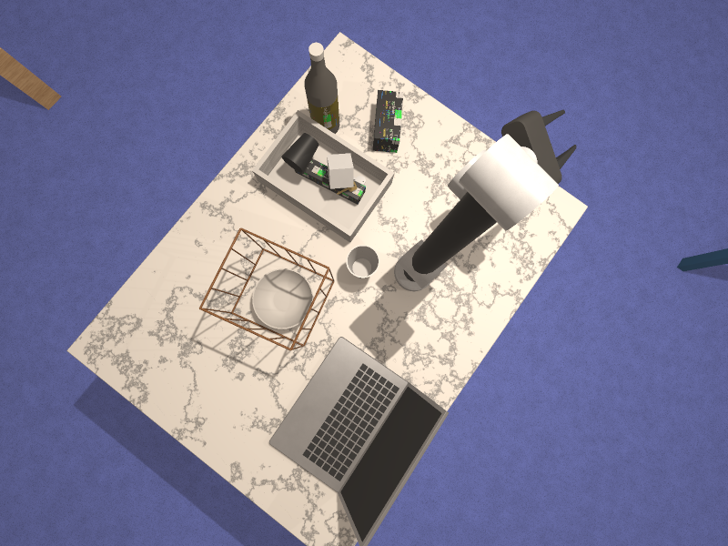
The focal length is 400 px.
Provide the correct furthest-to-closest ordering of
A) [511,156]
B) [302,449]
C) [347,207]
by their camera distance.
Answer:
[347,207] → [302,449] → [511,156]

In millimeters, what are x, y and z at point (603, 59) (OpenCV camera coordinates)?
(1291, -1149, 2152)

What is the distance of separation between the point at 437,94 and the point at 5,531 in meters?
2.864

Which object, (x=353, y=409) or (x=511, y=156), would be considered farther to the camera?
(x=353, y=409)

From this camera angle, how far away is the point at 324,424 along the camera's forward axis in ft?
3.230

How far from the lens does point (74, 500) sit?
177.2 centimetres

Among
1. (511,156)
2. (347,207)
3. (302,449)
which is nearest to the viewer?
(511,156)

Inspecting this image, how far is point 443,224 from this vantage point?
64.7 cm

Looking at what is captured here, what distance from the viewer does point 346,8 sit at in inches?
84.79

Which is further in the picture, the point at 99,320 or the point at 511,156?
the point at 99,320

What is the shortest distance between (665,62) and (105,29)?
117.79 inches

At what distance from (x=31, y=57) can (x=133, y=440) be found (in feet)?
6.577

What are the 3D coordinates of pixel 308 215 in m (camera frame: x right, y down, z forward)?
(-0.148, -0.155, 1.072)

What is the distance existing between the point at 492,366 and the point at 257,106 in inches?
69.01

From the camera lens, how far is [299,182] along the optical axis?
108.1 cm

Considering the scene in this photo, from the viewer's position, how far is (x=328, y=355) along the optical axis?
1.009 metres

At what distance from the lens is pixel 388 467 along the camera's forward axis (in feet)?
2.844

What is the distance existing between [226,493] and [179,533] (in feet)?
0.835

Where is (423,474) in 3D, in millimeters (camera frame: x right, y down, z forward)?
(272, 921, 1827)

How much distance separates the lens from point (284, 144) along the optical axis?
3.460 feet

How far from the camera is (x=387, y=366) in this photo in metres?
1.021

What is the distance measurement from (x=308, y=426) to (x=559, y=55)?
2267 millimetres
